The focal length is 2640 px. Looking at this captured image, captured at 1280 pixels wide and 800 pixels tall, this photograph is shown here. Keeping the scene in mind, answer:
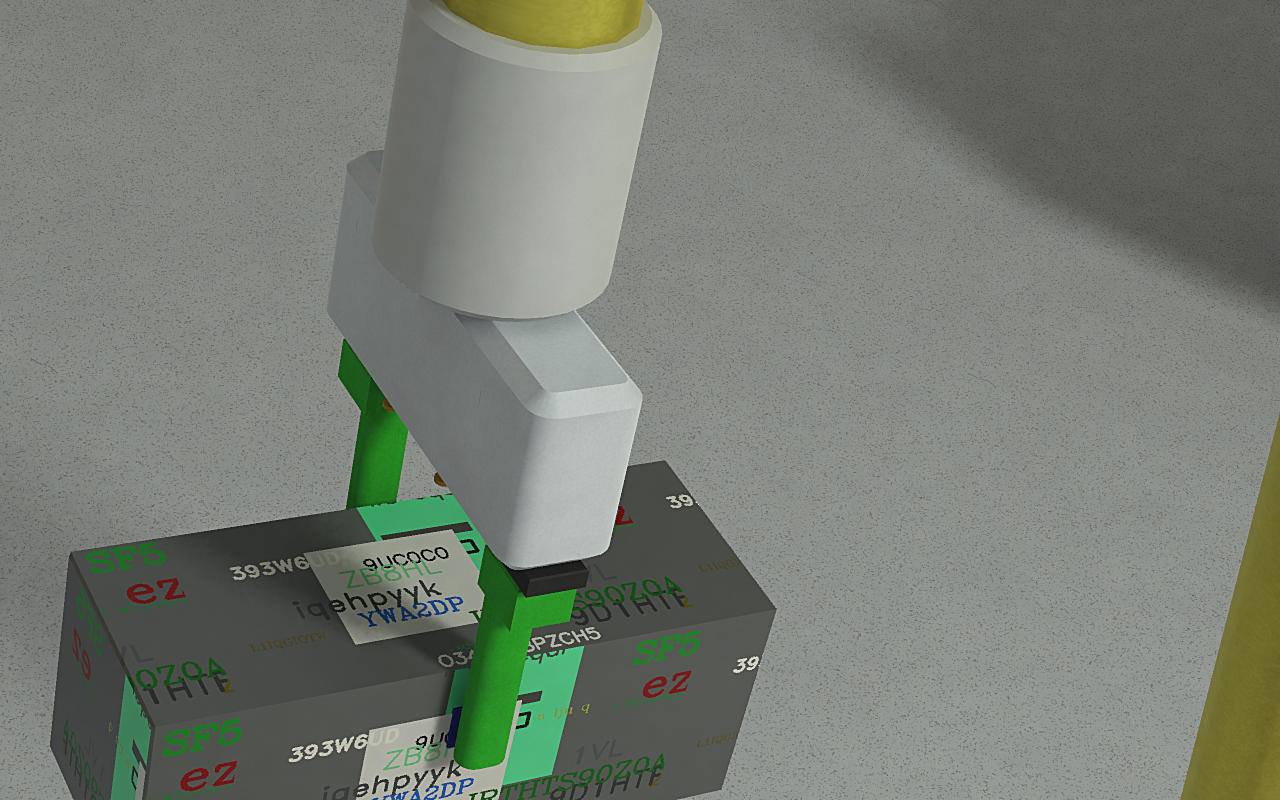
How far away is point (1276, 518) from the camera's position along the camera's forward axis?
2.462ft

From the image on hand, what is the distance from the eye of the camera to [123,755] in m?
0.684

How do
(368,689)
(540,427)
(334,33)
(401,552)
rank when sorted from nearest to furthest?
(540,427) < (368,689) < (401,552) < (334,33)

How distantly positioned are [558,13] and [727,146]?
43.43 inches

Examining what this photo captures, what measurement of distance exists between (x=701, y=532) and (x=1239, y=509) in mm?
755

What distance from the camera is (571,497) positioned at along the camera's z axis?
64.3cm

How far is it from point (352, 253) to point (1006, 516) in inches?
30.02

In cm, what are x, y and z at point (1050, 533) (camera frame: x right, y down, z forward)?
(21.9, 7.1, 140.6)

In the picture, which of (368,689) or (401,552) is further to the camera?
(401,552)

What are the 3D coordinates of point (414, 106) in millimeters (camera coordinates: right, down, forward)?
(-54, -70, 626)

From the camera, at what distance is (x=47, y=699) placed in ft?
3.835

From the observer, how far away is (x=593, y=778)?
75.6cm

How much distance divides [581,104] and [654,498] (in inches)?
7.51

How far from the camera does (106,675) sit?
68.9cm

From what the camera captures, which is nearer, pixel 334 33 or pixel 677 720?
pixel 677 720

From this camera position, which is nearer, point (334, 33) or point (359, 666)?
point (359, 666)

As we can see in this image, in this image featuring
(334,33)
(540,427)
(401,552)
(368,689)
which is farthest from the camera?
(334,33)

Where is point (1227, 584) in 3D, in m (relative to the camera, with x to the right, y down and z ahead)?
(0.311, 0.098, 1.395)

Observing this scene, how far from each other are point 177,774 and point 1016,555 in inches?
30.59

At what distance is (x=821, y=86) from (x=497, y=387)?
1.188 metres

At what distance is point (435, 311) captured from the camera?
0.665 meters

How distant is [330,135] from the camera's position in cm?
162.8

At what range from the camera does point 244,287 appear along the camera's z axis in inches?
57.88
